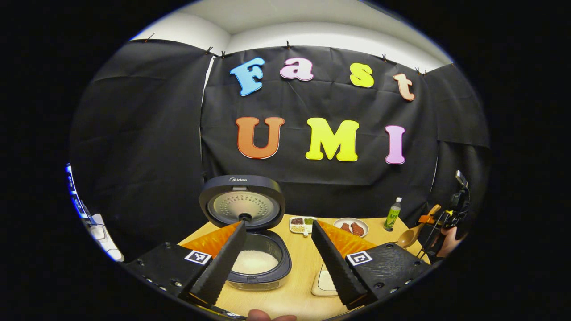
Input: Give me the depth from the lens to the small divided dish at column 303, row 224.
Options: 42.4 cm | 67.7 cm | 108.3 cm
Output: 67.7 cm
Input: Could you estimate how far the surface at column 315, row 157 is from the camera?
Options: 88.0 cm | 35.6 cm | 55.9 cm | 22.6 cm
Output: 88.0 cm
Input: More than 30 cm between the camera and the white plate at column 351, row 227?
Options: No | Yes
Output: Yes
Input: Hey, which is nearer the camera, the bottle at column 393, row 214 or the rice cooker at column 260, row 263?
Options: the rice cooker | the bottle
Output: the rice cooker
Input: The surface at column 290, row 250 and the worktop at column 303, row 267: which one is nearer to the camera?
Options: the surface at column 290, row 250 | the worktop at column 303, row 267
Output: the worktop at column 303, row 267
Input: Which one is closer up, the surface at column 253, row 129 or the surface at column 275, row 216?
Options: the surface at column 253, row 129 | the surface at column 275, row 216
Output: the surface at column 275, row 216
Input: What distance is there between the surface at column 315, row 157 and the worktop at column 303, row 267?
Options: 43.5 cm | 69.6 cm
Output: 69.6 cm
